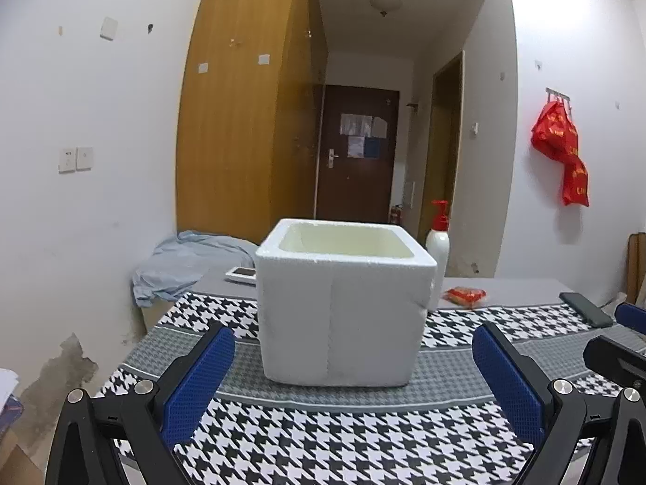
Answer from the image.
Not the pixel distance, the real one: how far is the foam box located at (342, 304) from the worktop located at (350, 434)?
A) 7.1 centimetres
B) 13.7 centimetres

B) 13.7 centimetres

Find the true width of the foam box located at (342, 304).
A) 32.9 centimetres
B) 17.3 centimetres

B) 17.3 centimetres

